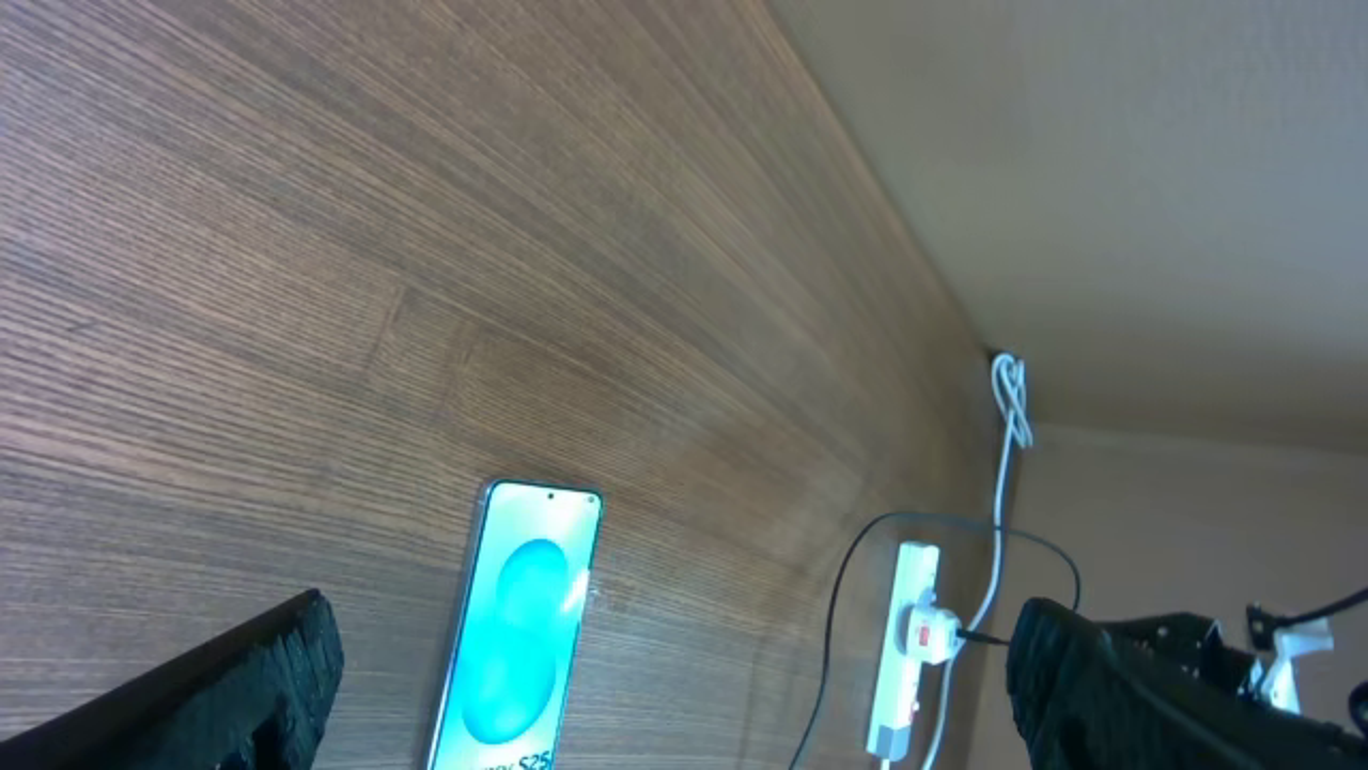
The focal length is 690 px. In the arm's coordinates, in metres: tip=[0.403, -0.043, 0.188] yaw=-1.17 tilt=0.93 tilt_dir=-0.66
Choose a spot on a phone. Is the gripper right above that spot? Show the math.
Phone: at (535, 533)
Where the gripper would land: (214, 463)
Offset right in the picture ≈ 0.127 m
Offset up in the picture ≈ -0.047 m
Picture right, in the arm's axes = (cos(yaw), sin(yaw)) = (cos(-1.17), sin(-1.17)) = (0.390, -0.921)
Picture up, in the arm's axes = (-sin(yaw), cos(yaw)) = (0.921, 0.390)
Move = offset right × picture right + offset up × picture up = 0.127 × (0.390, -0.921) + (-0.047) × (0.921, 0.390) = (0.006, -0.135) m
Target = tip + move = (0.403, -0.043) + (0.006, -0.135) = (0.409, -0.178) m
Distance to move = √(0.006² + (-0.135)²) = 0.135 m
Lined up (within 0.02 m)? 0.135 ≥ 0.02, so no
